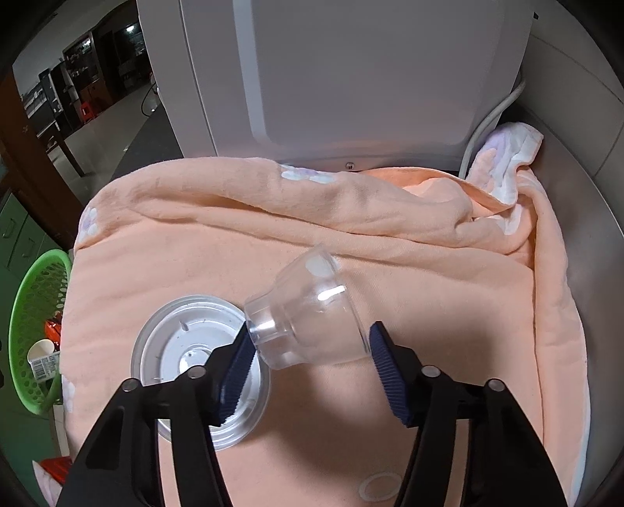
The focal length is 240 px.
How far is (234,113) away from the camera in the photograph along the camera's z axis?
132mm

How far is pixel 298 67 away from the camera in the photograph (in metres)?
0.110

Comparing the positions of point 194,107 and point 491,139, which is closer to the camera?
point 194,107

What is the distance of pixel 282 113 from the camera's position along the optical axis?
0.139 m

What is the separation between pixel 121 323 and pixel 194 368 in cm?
12.2

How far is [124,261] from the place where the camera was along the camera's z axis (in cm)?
16.4

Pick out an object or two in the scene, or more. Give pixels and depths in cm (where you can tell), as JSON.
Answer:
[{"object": "peach towel", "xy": [390, 428], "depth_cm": 11.5}, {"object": "flat round lid", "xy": [183, 342], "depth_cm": 13.3}, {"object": "clear plastic cup", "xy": [308, 319]}]

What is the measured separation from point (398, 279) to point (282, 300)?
0.090m

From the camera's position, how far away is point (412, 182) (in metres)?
0.189

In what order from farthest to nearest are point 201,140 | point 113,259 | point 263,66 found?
1. point 113,259
2. point 201,140
3. point 263,66

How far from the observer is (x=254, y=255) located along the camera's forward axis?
17.1 cm

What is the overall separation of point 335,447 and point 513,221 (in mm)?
244

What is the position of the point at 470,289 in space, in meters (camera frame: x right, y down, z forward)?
(0.124, 0.019, 0.157)

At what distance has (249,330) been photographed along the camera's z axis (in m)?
0.109

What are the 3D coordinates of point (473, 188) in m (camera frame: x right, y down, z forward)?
(0.146, -0.070, 0.173)

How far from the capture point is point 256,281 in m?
0.161

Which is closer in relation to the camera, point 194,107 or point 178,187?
point 194,107
